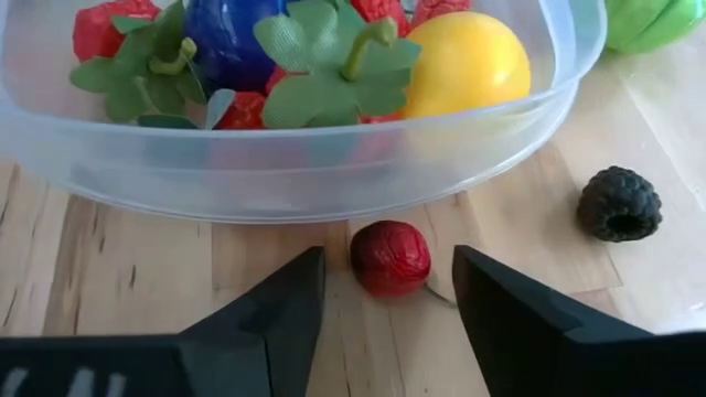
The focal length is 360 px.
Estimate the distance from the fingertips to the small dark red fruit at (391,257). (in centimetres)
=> Roughly 1.2 centimeters.
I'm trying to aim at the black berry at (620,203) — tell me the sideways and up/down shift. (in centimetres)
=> Right: 7.3 centimeters; up: 1.5 centimeters.
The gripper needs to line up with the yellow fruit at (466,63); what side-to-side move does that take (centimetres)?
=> Right: 1.7 centimeters.
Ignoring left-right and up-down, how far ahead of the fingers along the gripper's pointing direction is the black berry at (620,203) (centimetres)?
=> Roughly 1.1 centimeters.
